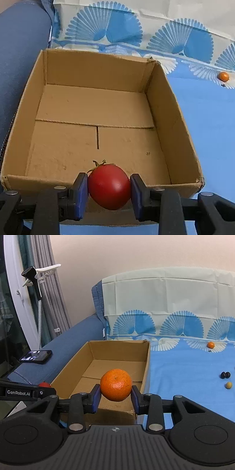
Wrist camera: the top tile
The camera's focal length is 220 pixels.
Estimate the real-world distance between the red tomato near column 108, row 185 and the spot at pixel column 59, row 106. Use mm.
391 mm

Estimate the real-world distance between the open cardboard box near column 104, row 68 and the spot at pixel column 221, row 152. Use mm.
363 mm

Estimate the real-world distance between the spot at pixel column 67, row 91 and the spot at pixel column 106, row 207. Use mm.
441 mm

